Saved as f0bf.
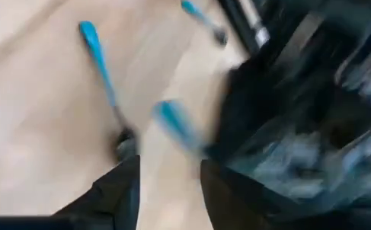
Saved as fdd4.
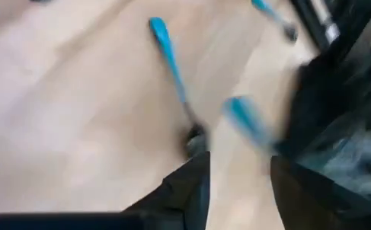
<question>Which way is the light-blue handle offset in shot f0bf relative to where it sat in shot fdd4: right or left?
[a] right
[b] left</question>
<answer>b</answer>
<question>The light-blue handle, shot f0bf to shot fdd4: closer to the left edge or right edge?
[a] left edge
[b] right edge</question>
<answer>b</answer>
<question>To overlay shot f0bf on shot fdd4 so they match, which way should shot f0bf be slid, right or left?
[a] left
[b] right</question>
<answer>b</answer>
